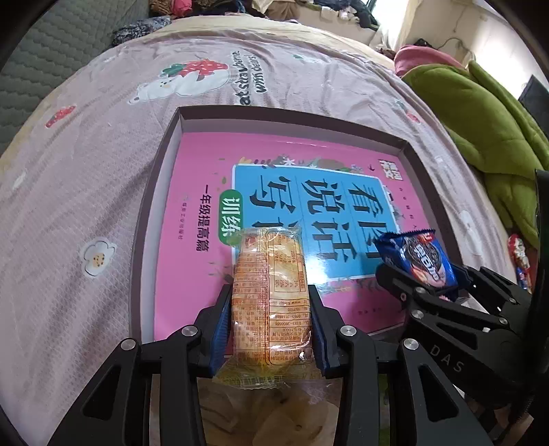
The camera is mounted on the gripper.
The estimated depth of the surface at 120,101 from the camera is 8.4 inches.
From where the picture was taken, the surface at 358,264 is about 6.6 inches away.
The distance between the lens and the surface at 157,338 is 4.3 inches.
